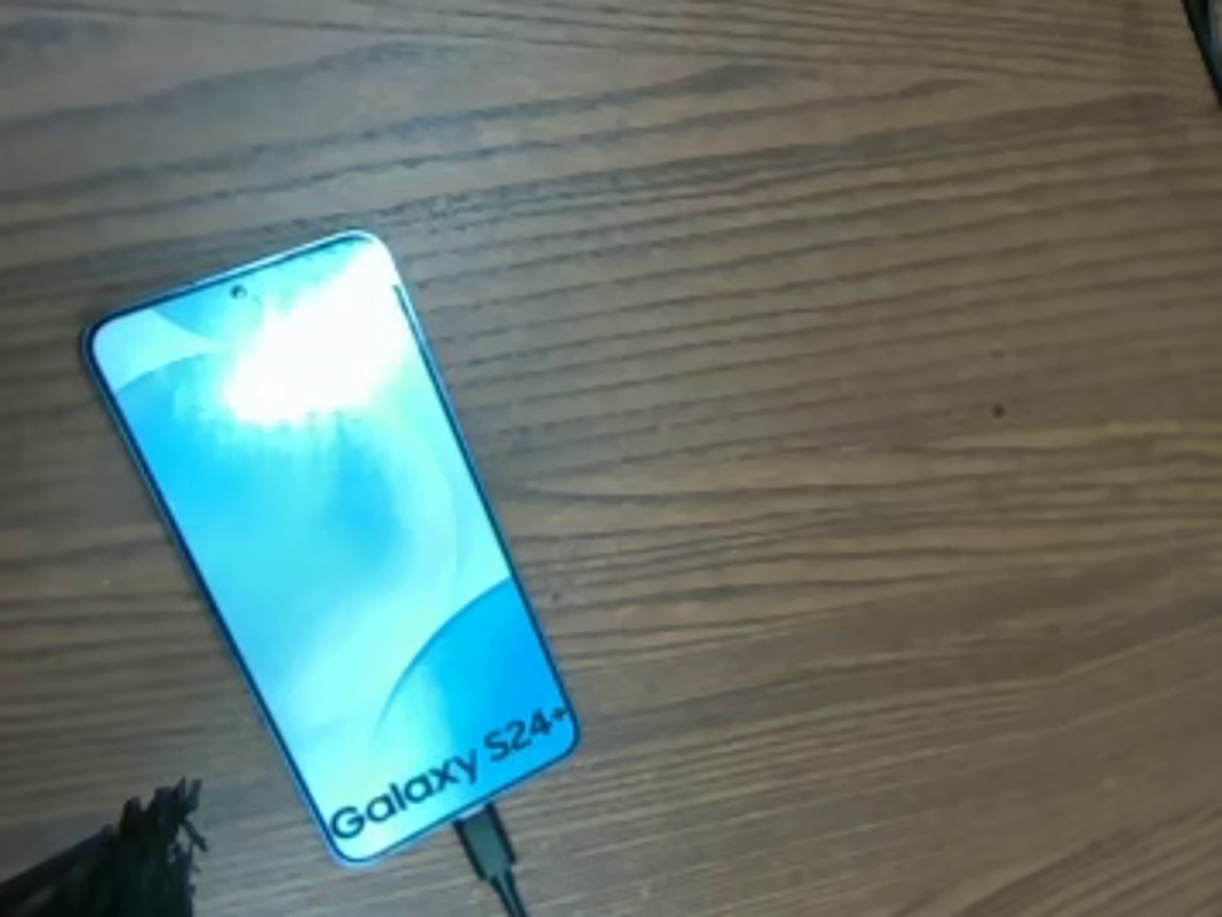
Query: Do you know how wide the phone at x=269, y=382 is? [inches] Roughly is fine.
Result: I'd put it at 3 inches.
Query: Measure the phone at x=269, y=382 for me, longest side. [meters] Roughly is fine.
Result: 0.16 meters, roughly.
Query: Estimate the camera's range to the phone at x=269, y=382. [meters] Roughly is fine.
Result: Around 0.28 meters.
